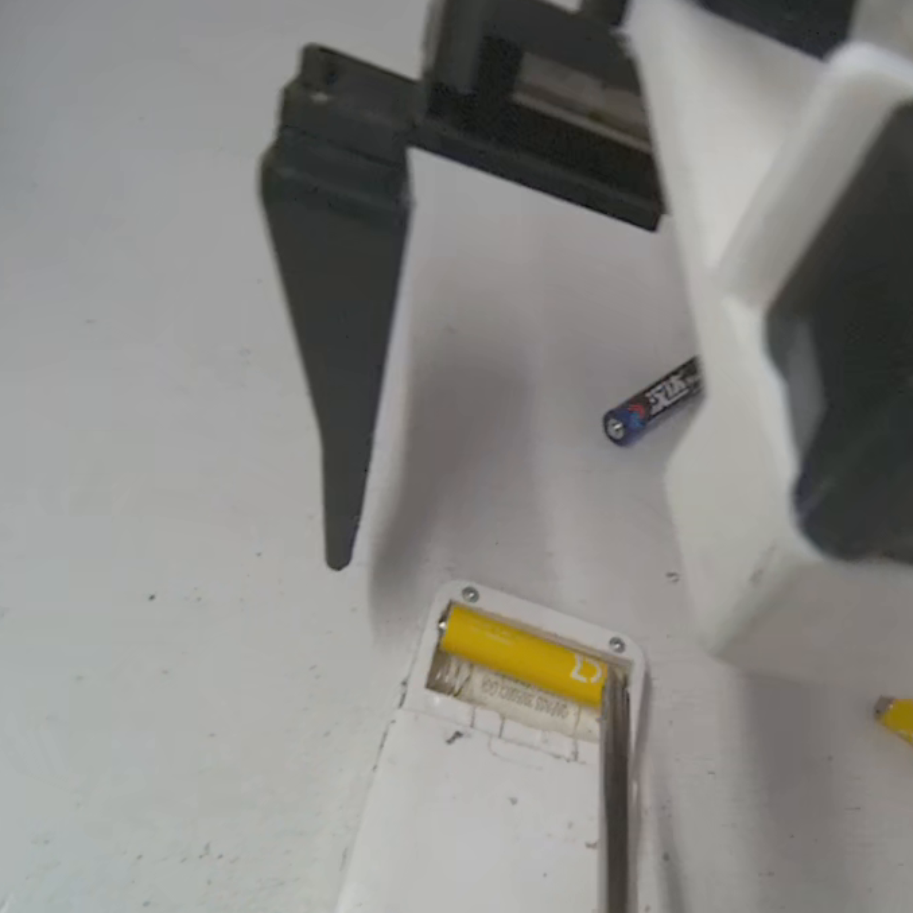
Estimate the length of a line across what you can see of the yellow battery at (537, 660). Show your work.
Real size ≈ 3.8 cm
Edge pixels: (443, 623), (600, 686)
Apparent size = √((600 − 443)² + (686 − 623)²) = 169 px
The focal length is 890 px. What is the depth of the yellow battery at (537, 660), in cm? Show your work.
Distance = focal length × real size ÷ apparent size = 890 × 3.8 ÷ 169 = 20.0 cm
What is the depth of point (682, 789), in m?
0.215
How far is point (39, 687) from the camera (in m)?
0.179
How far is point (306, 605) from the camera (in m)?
0.206
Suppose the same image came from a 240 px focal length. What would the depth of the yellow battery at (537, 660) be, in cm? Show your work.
Distance = focal length × real size ÷ apparent size = 240 × 3.8 ÷ 169 = 5.4 cm
